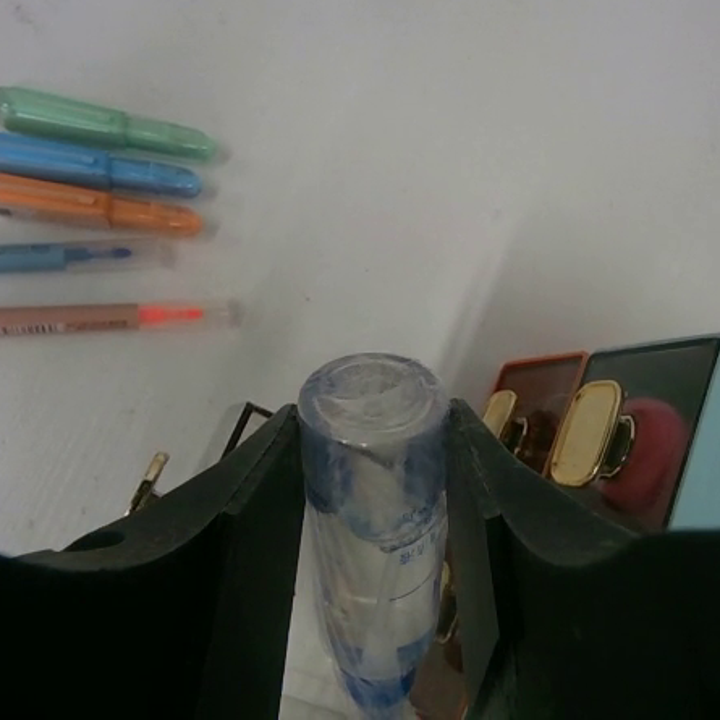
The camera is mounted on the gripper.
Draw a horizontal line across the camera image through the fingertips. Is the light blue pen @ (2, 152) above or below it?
The light blue pen @ (2, 152) appears above the fingertips in the camera image.
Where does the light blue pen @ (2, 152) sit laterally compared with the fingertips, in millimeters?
Maybe 147 millimeters to the left.
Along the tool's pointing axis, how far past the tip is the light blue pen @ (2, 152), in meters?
0.131 meters more.
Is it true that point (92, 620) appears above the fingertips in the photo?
No.
